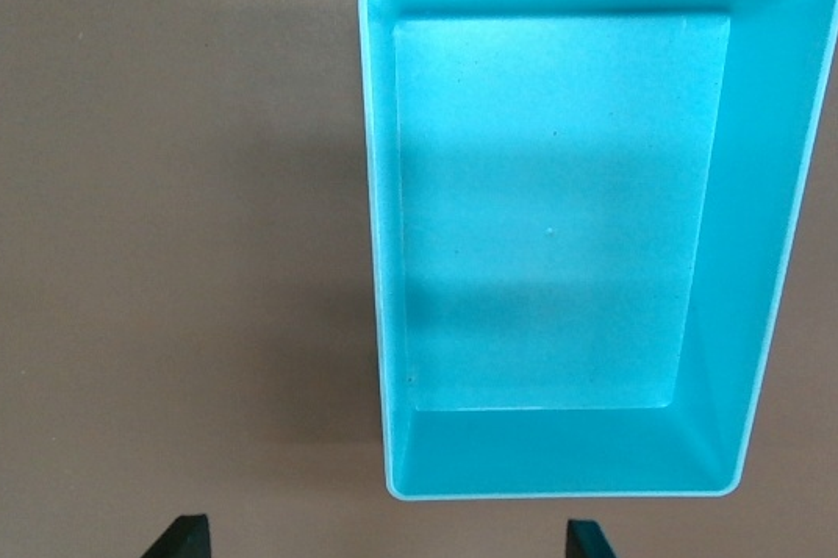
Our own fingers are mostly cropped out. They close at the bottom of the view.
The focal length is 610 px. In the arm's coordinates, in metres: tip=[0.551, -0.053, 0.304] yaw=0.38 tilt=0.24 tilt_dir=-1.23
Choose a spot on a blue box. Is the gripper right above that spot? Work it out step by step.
Blue box: pixel (591, 136)
Spot straight below the gripper: (417, 249)
Gap right in the image ~ 0.123 m
Gap up in the image ~ 0.080 m
Image right, in the arm's axes = (cos(yaw), sin(yaw)) = (cos(0.38), sin(0.38)) = (0.929, 0.371)
Image up, in the arm's axes = (-sin(yaw), cos(yaw)) = (-0.371, 0.929)
Move = gap right * image right + gap up * image up = 0.123 * (0.929, 0.371) + 0.080 * (-0.371, 0.929) = (0.085, 0.120) m
Goal = tip + move = (0.551, -0.053) + (0.085, 0.120) = (0.636, 0.067) m
Distance to move = sqrt(0.085**2 + 0.120**2) = 0.147 m
Lined up (within 0.02 m)? 0.147 >= 0.02, so no
